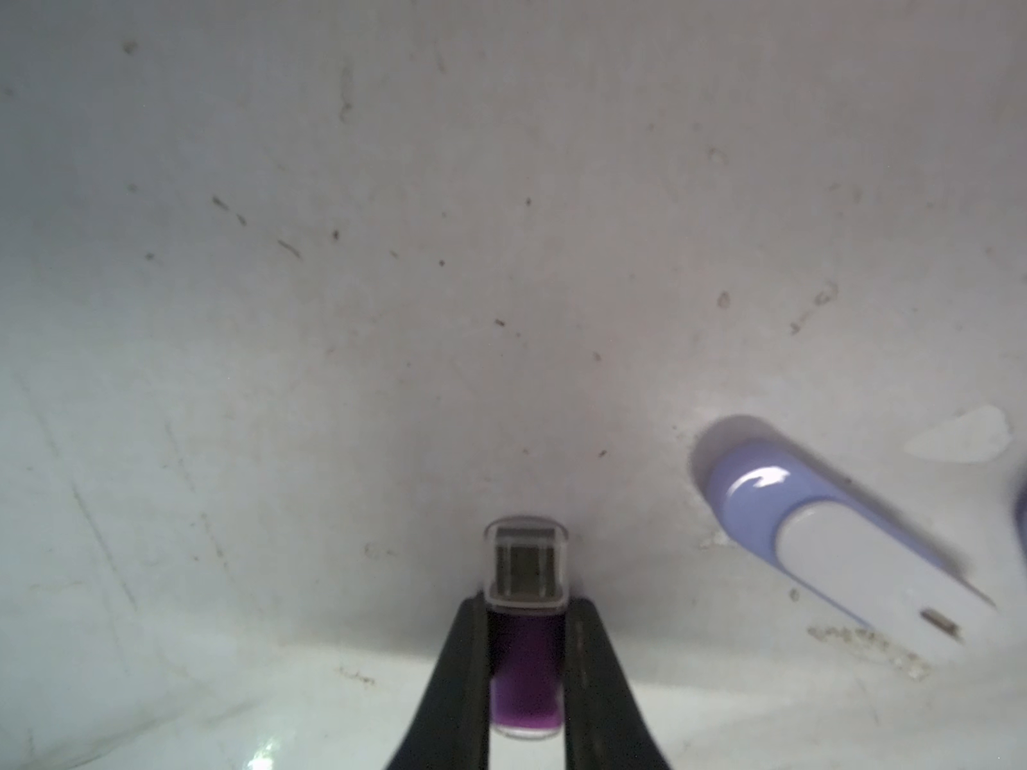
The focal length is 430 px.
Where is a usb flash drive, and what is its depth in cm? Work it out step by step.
Pixel: (820, 536)
Edges: (716, 465), (969, 636)
Span in pixels = sqrt((969 - 716)**2 + (636 - 465)**2) = 305 px
Real span ~ 5.8 cm
Depth = focal length * real span / span in pixels = 430 * 5.8 / 305 = 8.2 cm
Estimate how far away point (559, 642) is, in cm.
8.4
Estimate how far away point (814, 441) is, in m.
0.08
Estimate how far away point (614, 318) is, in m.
0.08
